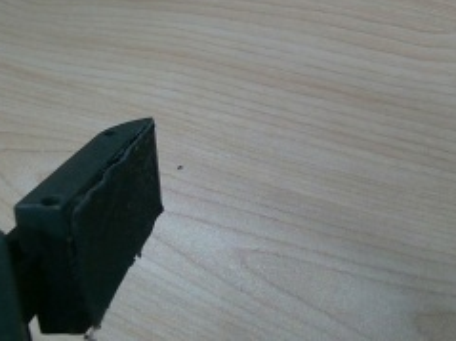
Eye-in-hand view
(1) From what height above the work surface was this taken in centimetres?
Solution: 13.9 centimeters
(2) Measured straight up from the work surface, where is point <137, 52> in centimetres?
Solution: 0.0 centimeters
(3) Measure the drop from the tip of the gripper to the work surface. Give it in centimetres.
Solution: 4.5 centimeters
